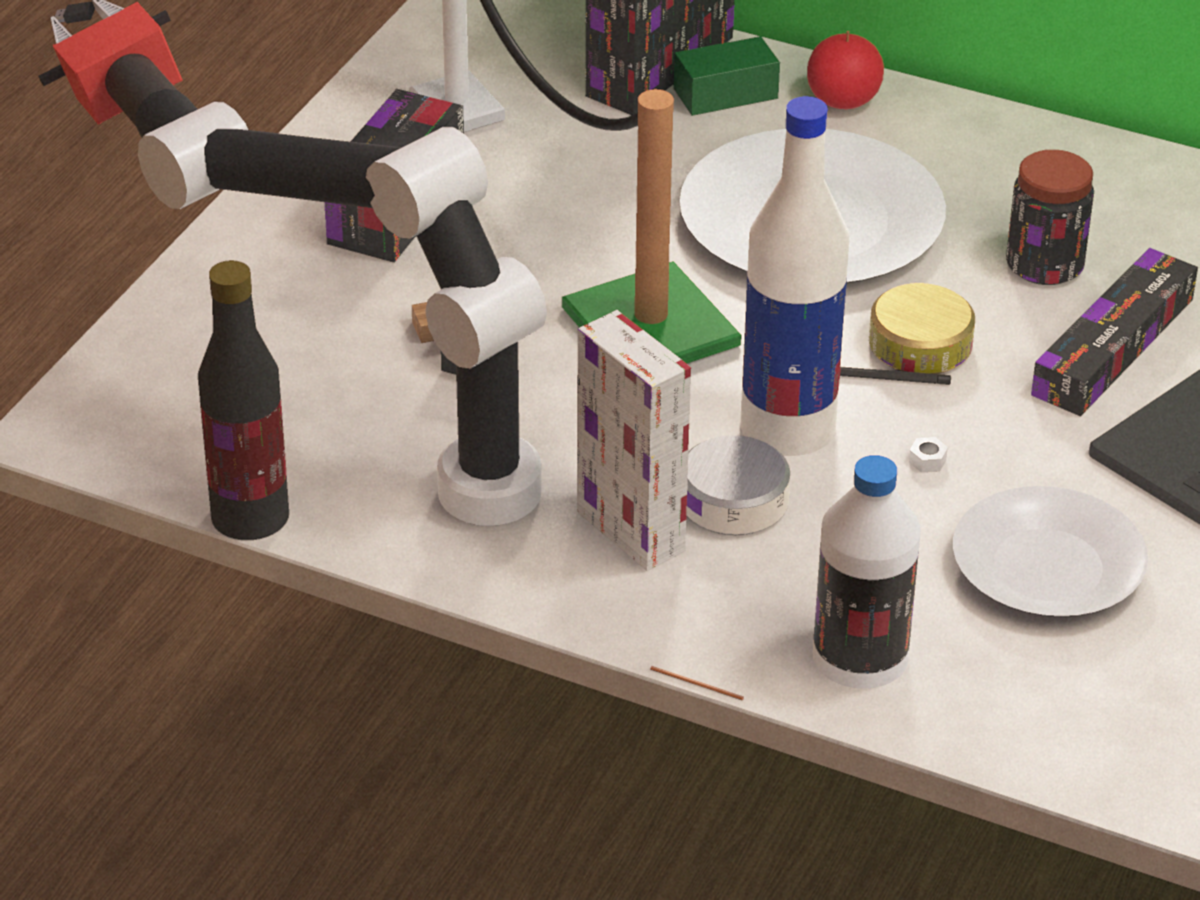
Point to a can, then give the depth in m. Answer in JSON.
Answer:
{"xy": [736, 485], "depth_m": 2.406}

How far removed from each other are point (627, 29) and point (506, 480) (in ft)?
1.829

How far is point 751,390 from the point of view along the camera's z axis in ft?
8.094

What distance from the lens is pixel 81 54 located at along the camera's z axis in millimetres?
2502

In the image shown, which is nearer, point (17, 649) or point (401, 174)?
point (401, 174)

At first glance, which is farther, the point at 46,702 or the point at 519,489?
the point at 46,702

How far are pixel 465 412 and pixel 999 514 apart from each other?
414mm

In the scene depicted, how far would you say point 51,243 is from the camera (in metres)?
3.957

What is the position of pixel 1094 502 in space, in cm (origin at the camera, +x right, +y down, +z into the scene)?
(37.7, 4.0, 241.9)

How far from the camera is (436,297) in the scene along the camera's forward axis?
2313 millimetres

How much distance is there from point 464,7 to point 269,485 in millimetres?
587

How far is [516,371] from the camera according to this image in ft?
7.742

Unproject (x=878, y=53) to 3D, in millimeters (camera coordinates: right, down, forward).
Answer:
(249, -354, 2836)

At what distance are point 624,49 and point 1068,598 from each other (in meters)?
0.724

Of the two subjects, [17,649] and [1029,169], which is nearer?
[1029,169]

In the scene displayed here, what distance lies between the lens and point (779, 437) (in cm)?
247.7

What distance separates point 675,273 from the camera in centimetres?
264.4

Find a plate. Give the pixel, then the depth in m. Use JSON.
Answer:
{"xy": [1050, 550], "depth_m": 2.399}

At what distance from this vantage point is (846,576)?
2.225 metres
